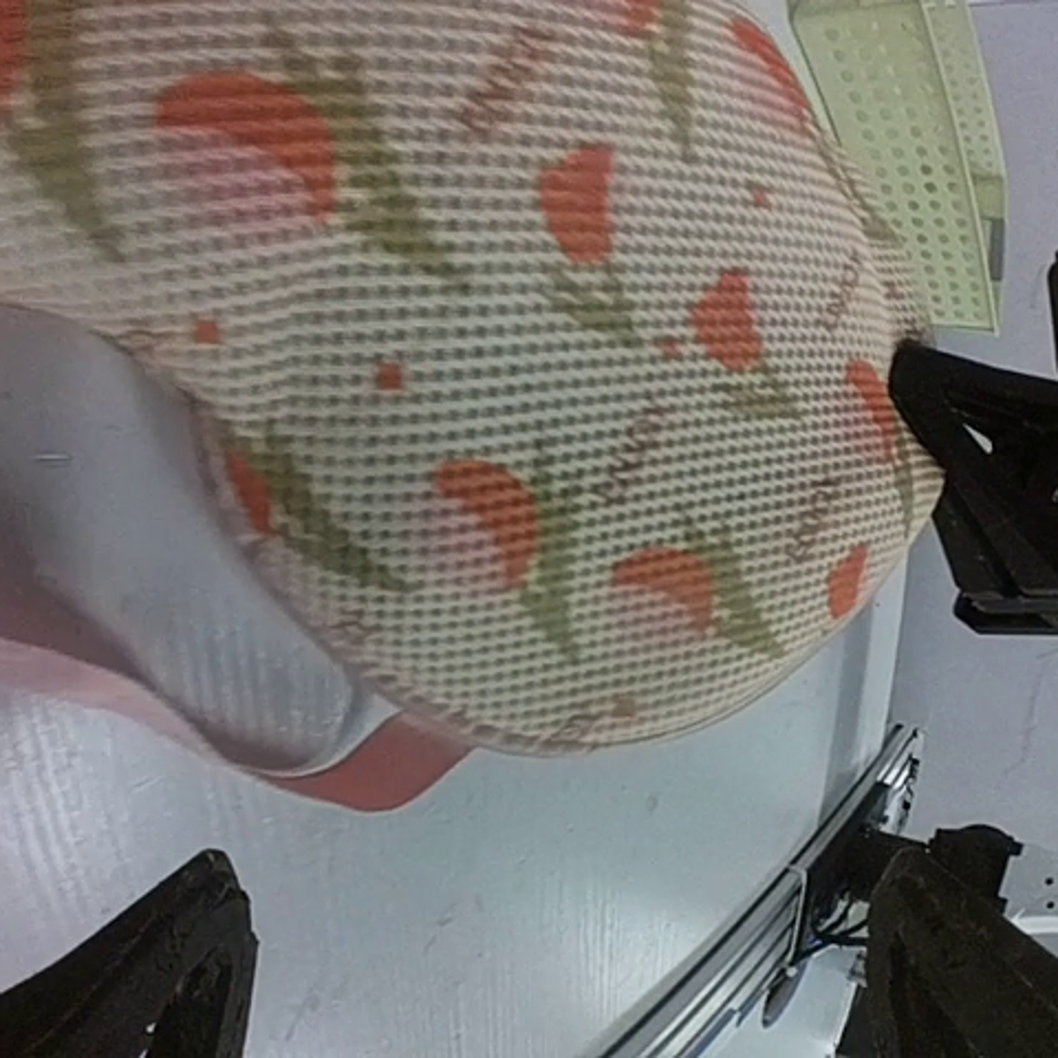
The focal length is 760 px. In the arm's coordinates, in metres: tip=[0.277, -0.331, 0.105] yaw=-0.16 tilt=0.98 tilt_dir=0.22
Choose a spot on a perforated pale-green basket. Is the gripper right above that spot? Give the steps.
Perforated pale-green basket: pixel (898, 65)
Spot straight below the gripper: (208, 724)
Offset right in the image ≈ 0.348 m
Offset up in the image ≈ 0.275 m
Image right, in the arm's axes = (cos(yaw), sin(yaw)) = (cos(-0.16), sin(-0.16)) = (0.987, -0.159)
Image up, in the arm's axes = (-sin(yaw), cos(yaw)) = (0.159, 0.987)
Move = offset right × image right + offset up × image up = 0.348 × (0.987, -0.159) + 0.275 × (0.159, 0.987) = (0.387, 0.216) m
Target = tip + move = (0.277, -0.331) + (0.387, 0.216) = (0.664, -0.115) m
Distance to move = √(0.387² + 0.216²) = 0.443 m
Lined up (within 0.02 m)? 0.443 ≥ 0.02, so no
